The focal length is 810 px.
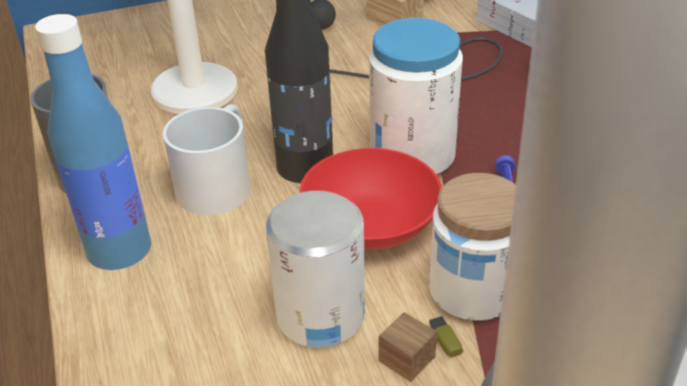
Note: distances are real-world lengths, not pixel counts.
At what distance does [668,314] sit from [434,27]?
0.56 meters

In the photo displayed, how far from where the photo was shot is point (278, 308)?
650 millimetres

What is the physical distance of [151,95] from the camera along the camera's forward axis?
0.96 meters

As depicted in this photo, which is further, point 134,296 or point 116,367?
point 134,296

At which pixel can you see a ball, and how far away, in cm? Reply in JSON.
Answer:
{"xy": [323, 13], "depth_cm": 104.2}

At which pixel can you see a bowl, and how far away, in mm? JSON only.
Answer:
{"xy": [380, 191], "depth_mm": 797}

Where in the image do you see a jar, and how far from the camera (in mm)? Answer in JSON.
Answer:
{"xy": [471, 245], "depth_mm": 617}

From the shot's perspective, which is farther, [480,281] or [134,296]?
[134,296]

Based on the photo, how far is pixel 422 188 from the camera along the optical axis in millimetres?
776

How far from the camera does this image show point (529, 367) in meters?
0.29

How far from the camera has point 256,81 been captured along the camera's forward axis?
0.97m

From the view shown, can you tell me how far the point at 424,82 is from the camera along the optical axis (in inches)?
29.19

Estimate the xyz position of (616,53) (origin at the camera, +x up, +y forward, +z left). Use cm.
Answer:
(3.5, 20.4, -6.8)

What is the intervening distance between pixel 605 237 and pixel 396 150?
56.1 cm

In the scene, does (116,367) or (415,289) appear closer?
(116,367)

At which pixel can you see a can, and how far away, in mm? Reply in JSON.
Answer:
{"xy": [317, 267], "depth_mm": 595}

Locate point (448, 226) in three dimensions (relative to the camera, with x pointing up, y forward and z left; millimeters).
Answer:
(-26, 624, -80)

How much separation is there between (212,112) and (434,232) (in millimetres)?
276

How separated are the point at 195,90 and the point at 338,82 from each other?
0.17 meters

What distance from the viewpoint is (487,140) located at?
0.87 m

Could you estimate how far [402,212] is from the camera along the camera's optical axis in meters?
0.78
